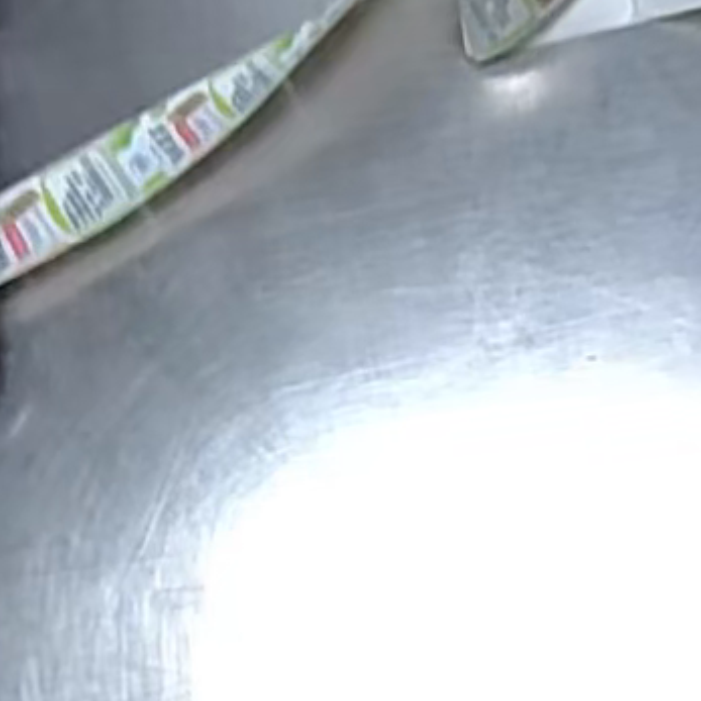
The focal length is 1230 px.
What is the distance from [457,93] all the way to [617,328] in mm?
129

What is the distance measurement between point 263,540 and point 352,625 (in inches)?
1.81

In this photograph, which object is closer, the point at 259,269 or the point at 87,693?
the point at 87,693

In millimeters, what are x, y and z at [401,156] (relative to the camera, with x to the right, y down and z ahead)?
(22, -83, 524)

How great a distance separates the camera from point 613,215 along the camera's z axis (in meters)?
0.497

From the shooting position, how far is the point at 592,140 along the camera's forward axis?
0.510 metres

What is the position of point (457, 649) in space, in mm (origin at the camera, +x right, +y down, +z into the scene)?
(40, 109, 457)

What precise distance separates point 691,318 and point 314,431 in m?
0.156

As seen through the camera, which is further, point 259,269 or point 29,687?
point 259,269

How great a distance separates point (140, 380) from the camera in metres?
0.496

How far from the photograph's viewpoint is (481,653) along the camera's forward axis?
45.6 centimetres

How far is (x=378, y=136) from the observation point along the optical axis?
531 millimetres

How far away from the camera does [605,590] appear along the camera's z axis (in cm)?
45.9

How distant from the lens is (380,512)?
0.472 metres

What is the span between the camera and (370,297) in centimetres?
50.0

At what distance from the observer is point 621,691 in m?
0.447

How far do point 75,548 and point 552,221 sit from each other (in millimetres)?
224

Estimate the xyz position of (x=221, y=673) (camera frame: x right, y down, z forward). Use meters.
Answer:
(-0.046, 0.116, 0.459)

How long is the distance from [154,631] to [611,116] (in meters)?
0.277

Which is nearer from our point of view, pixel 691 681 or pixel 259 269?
pixel 691 681

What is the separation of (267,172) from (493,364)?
13.3 cm
